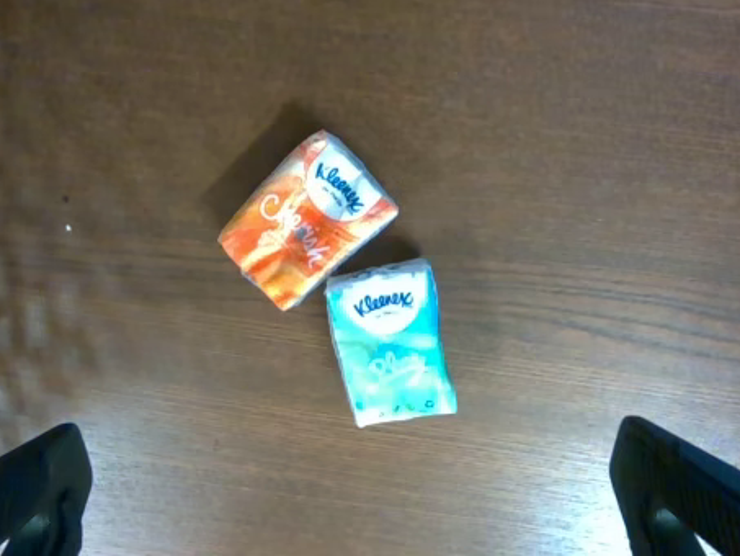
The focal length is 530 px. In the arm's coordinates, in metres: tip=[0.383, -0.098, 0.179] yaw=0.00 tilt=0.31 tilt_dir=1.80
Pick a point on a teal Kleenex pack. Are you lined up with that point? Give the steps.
Teal Kleenex pack: pixel (383, 303)
Where the gripper would land: (378, 282)
Gap right in the picture ~ 0.003 m
Gap up in the picture ~ -0.010 m
Picture right, in the arm's axes = (cos(yaw), sin(yaw)) = (cos(0.00), sin(0.00)) = (1.000, 0.000)
Picture up, in the arm's axes = (-sin(yaw), cos(yaw)) = (0.000, 1.000)
Move = gap right * picture right + gap up * picture up = 0.003 * (1.000, 0.000) + (-0.010) * (0.000, 1.000) = (0.003, -0.010) m
New position = tip + move = (0.383, -0.098) + (0.003, -0.010) = (0.386, -0.108) m
Distance to move = sqrt(0.003**2 + (-0.010)**2) = 0.010 m
Lined up (within 0.02 m)? 0.010 < 0.02, so yes
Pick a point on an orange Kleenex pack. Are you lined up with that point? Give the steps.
Orange Kleenex pack: pixel (317, 210)
Where the gripper would land: (378, 282)
Gap right in the picture ~ -0.029 m
Gap up in the picture ~ 0.034 m
Picture right, in the arm's axes = (cos(yaw), sin(yaw)) = (cos(0.00), sin(0.00)) = (1.000, 0.000)
Picture up, in the arm's axes = (-sin(yaw), cos(yaw)) = (0.000, 1.000)
Move = gap right * picture right + gap up * picture up = -0.029 * (1.000, 0.000) + 0.034 * (0.000, 1.000) = (-0.029, 0.034) m
New position = tip + move = (0.383, -0.098) + (-0.029, 0.034) = (0.354, -0.064) m
Distance to move = sqrt((-0.029)**2 + 0.034**2) = 0.045 m
Lined up (within 0.02 m)? 0.045 >= 0.02, so no
